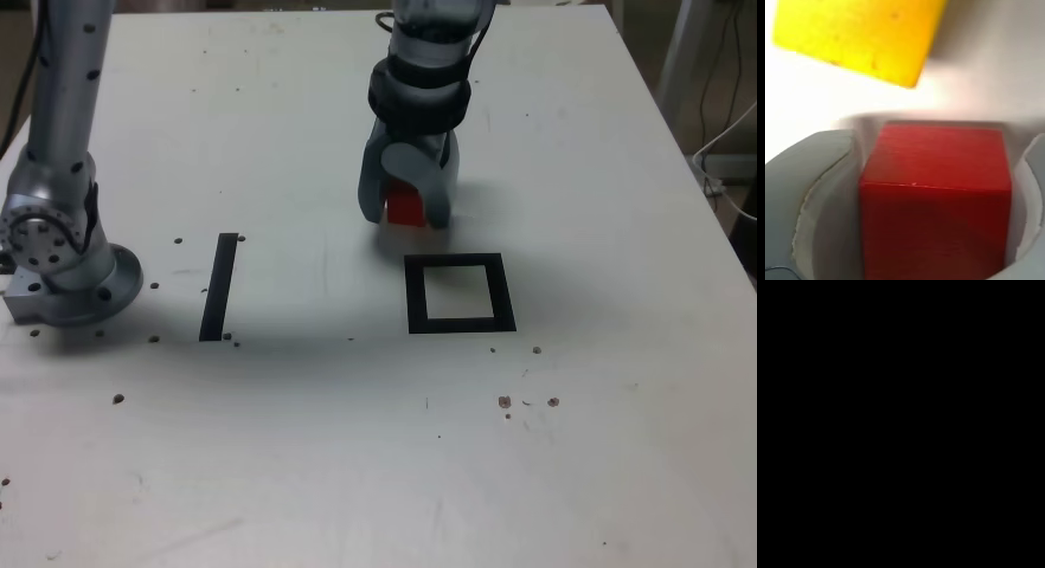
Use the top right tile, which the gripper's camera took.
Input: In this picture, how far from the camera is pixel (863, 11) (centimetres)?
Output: 10.4 centimetres.
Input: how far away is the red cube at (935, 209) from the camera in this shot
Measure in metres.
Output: 0.111 metres.
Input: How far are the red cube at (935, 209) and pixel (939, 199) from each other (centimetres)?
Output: 0.3 centimetres.
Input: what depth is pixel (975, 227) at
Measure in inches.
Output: 4.4 inches.
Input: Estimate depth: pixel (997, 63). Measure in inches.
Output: 5.8 inches.
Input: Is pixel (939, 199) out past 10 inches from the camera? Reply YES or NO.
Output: NO.
